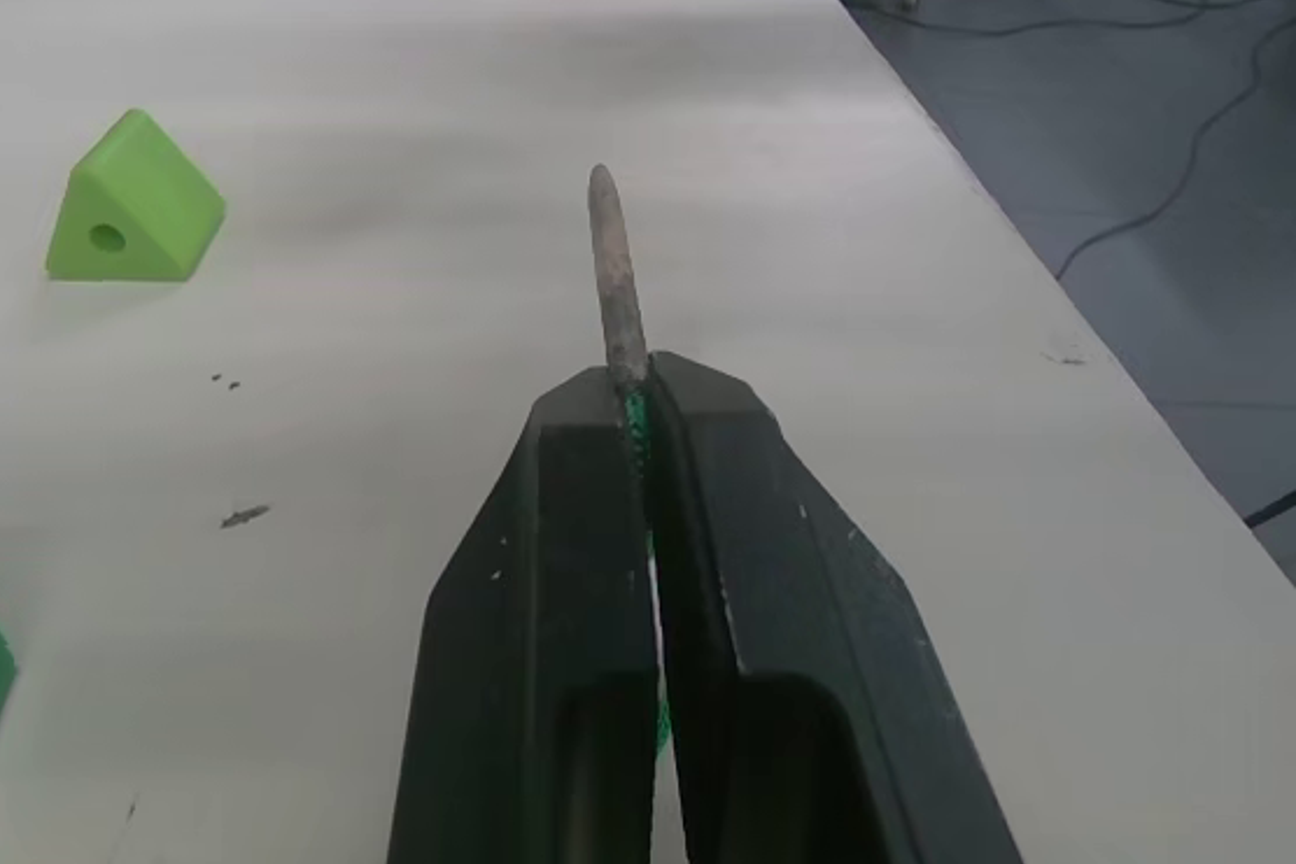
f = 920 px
At what distance from the camera does the lime green block seen at <143, 215> appear?
Answer: 19.7 cm
Is the lime green block seen at <143, 215> small enough across to fit a 7 cm opening?
Answer: Yes
